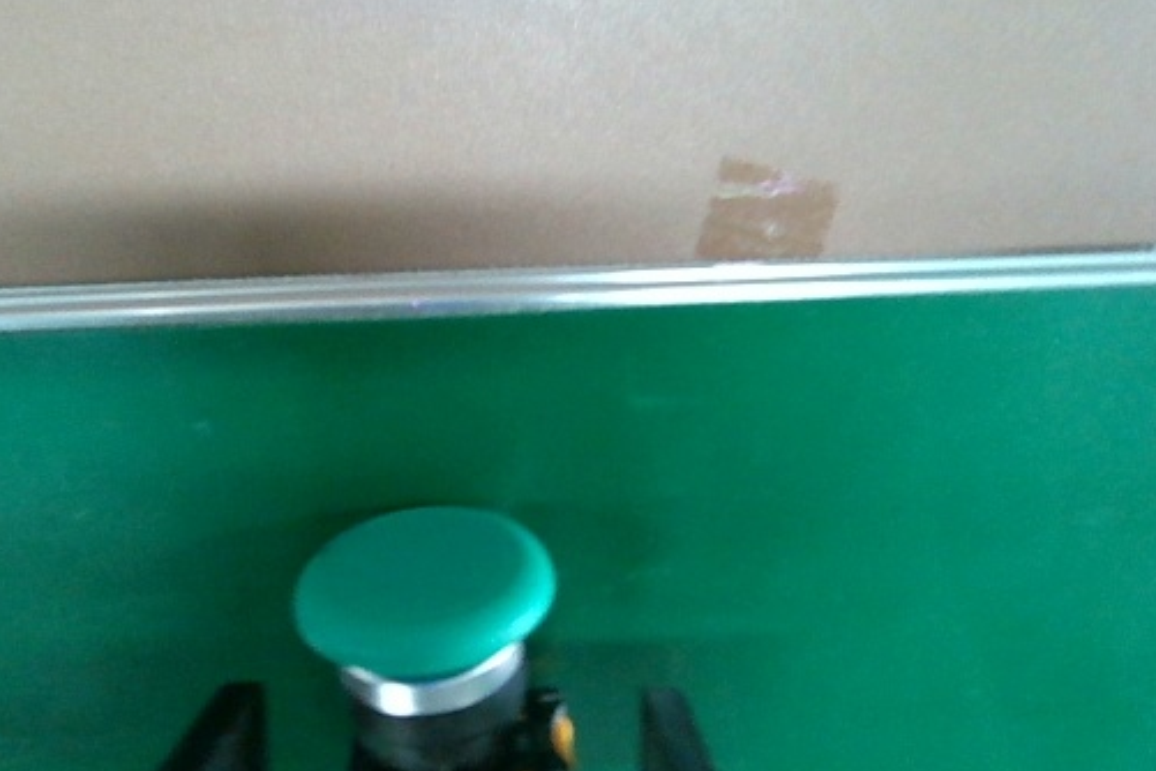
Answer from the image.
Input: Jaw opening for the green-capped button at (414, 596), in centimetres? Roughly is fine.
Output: roughly 4 centimetres
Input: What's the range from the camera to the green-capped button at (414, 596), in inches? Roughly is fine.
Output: roughly 5 inches
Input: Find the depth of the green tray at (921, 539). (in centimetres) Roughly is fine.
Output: roughly 16 centimetres
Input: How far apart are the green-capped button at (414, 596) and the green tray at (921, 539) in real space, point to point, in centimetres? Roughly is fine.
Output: roughly 9 centimetres
